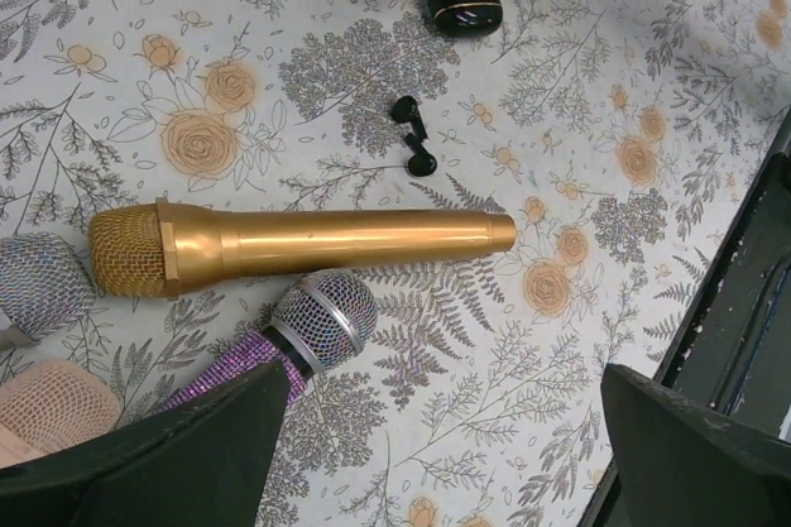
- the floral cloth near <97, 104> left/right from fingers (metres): left by 0.18
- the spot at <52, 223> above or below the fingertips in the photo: above
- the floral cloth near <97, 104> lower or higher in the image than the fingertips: higher
